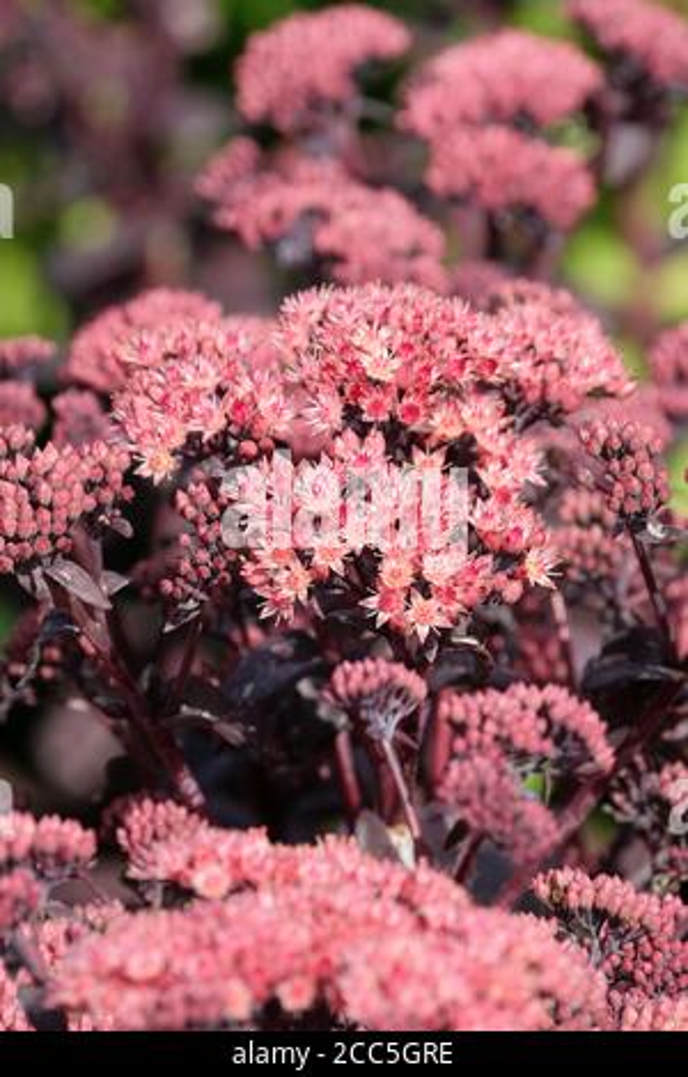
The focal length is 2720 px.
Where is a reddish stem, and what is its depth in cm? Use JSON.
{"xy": [347, 775], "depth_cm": 67.1}
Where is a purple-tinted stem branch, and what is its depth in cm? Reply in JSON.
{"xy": [654, 592], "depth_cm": 63.6}
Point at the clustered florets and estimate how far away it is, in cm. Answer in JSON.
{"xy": [317, 945], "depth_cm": 52.1}
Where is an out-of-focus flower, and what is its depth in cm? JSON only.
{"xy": [322, 216], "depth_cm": 77.1}
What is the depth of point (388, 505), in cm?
58.4
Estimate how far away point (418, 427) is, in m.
0.610
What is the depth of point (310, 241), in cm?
76.8
